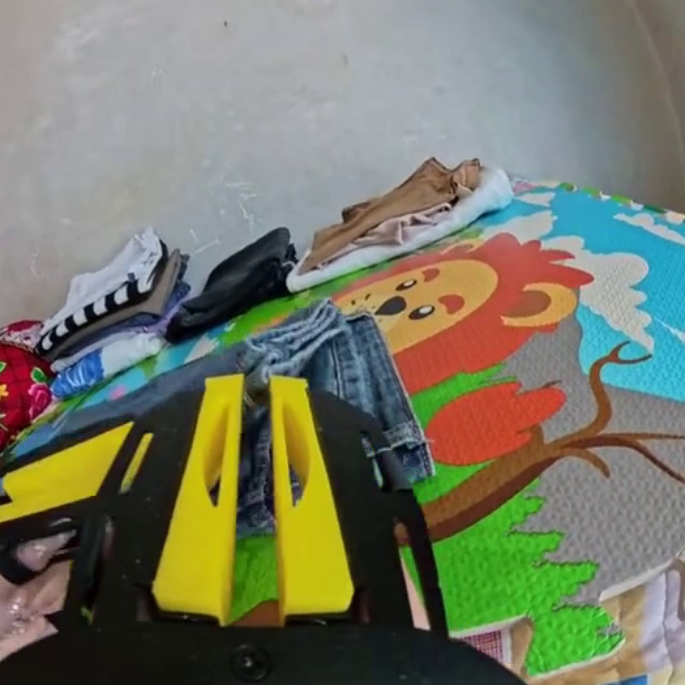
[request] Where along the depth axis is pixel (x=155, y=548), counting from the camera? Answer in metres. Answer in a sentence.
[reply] Pixel (x=155, y=548) lies at roughly 0.057 metres from the camera.
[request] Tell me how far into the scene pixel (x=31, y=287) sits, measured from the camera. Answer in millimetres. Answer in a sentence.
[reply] From the viewpoint of this photo, pixel (x=31, y=287) is 1215 millimetres away.
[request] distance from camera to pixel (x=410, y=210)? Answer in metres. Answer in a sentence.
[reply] From where the picture was taken, pixel (x=410, y=210) is about 0.786 metres away.
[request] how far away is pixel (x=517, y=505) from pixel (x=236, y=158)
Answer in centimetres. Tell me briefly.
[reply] Straight-line distance, pixel (x=236, y=158) to pixel (x=517, y=505): 122.4 centimetres.
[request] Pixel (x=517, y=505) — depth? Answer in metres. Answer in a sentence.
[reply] The camera is separated from pixel (x=517, y=505) by 0.221 metres.
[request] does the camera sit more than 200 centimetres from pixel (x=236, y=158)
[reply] No.
